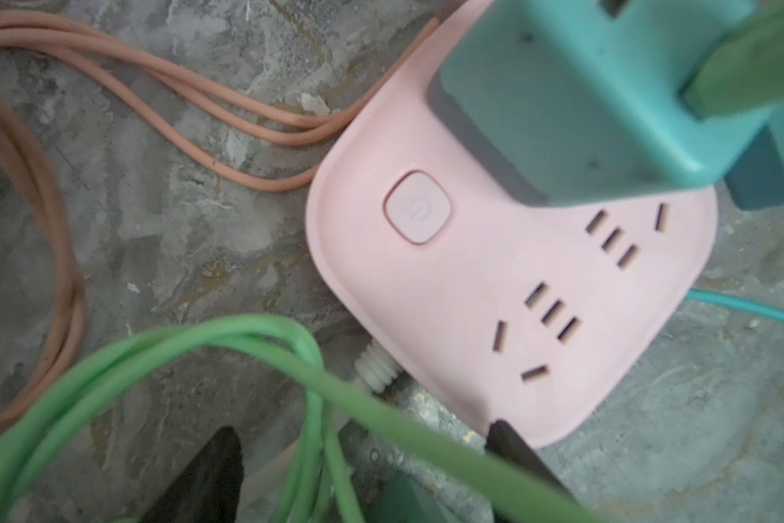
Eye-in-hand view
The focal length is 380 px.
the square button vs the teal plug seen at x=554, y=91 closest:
teal plug
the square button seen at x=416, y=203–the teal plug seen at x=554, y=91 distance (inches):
1.7
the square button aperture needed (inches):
0.6
